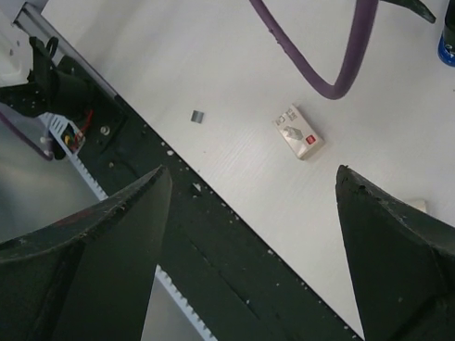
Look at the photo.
The physical length of the small beige staple box at x=304, y=141 comes to roughly 2.1 inches.
To fit around the small beige staple box at x=304, y=141, the fingers should spread 1.1 inches.
